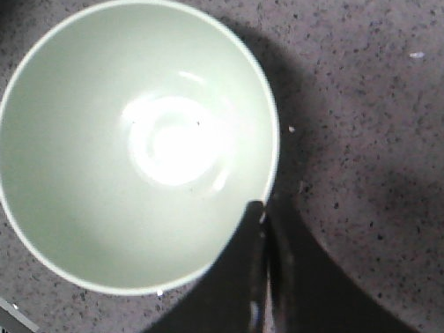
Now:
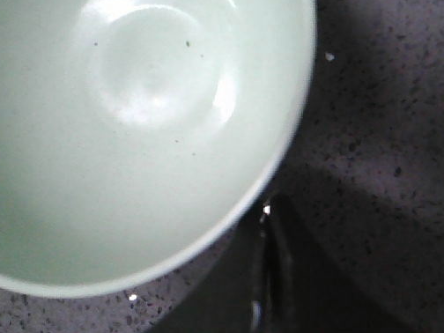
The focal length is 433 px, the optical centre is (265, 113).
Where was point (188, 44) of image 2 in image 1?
[198, 123]
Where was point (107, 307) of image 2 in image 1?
[142, 299]
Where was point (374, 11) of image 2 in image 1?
[321, 98]
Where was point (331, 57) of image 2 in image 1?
[292, 129]
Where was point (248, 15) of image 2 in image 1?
[238, 106]
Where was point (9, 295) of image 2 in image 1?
[71, 294]
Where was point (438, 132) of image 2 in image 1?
[361, 180]
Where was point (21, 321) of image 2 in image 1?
[80, 312]
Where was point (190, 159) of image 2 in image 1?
[200, 200]
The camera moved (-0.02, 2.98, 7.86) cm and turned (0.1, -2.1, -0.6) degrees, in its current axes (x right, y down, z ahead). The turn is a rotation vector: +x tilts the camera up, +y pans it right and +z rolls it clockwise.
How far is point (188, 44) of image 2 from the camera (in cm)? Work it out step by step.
Match in image 1: (198, 123)
Lens distortion: small
Corrected for the turn = (198, 123) rotated by (-0.1, 2.1, 0.6) degrees = (214, 123)
Parallax in y = 123 - 44 = 79 px
Pixels from centre = 123 - 113 = 10 px
Depth = (focal length * move down - pixels from centre * move ahead) / parallax = (433 * 2.98 - 10 * 7.86) / 79 = (1290.34 - 78.6) / 79 = 1211.74 / 79 = 15.3 cm
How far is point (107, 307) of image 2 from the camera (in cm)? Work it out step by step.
Match in image 1: (142, 299)
Lens distortion: small
Corrected for the turn = (142, 299) rotated by (-0.1, 2.1, 0.6) degrees = (157, 297)
Parallax in x = 157 - 107 = 50 px
Pixels from centre = 157 - 265 = -108 px
Depth = (focal length * move right - pixels from centre * move ahead) / parallax = (433 * (-0.02) - (-108) * 7.86) / 50 = (-8.66 - (-848.88)) / 50 = 840.22 / 50 = 16.8 cm
